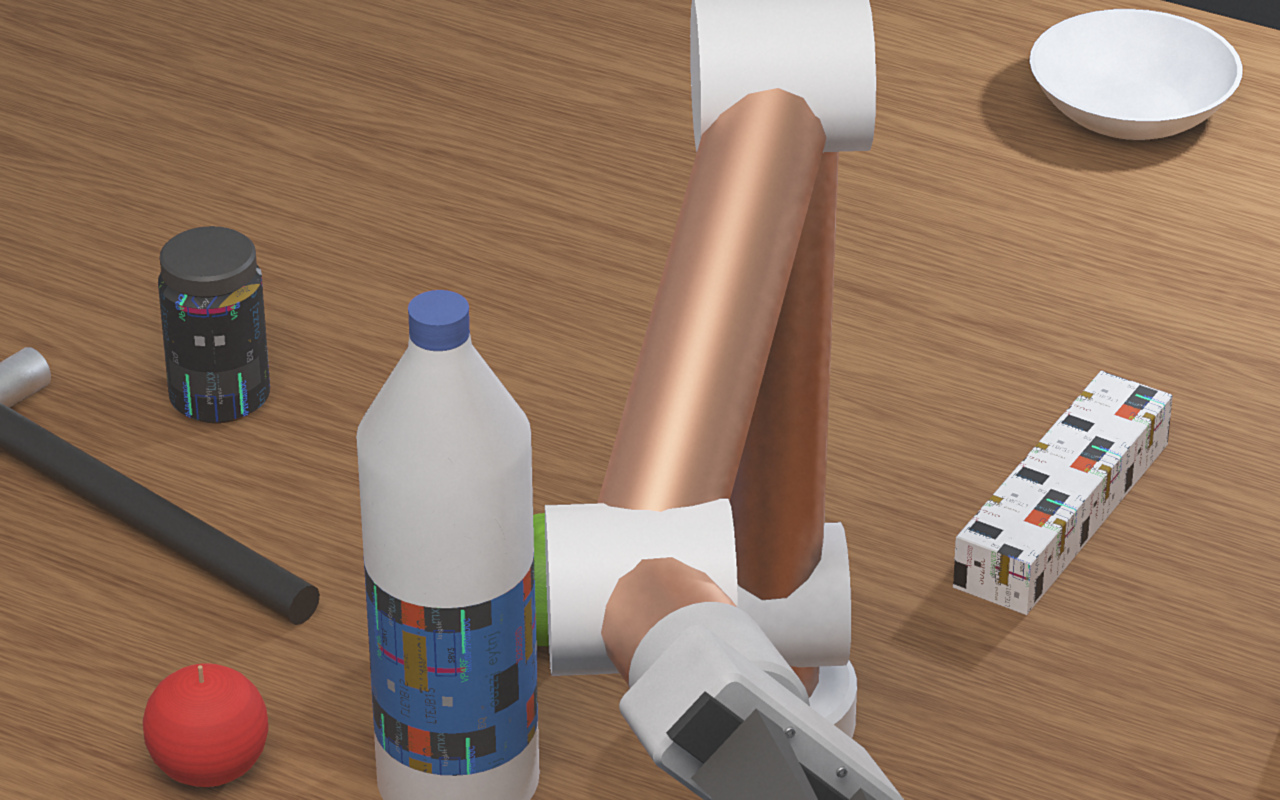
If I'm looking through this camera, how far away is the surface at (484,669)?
~6.4 feet
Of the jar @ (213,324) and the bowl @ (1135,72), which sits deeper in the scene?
the bowl
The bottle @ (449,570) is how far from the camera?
~6.3 feet
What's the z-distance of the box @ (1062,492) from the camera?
~7.2 feet
